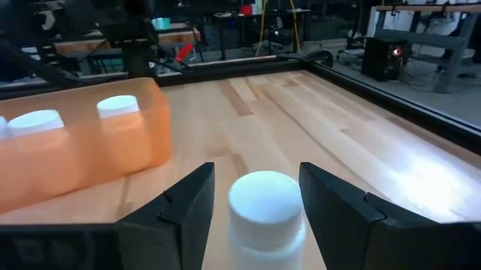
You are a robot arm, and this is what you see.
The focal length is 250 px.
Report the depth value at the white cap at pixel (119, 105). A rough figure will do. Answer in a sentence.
The camera is 229 millimeters from the white cap at pixel (119, 105).
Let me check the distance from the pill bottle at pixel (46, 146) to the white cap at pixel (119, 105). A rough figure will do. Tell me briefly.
approx 68 millimeters
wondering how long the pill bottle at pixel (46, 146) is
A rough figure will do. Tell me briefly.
Roughly 78 millimeters.
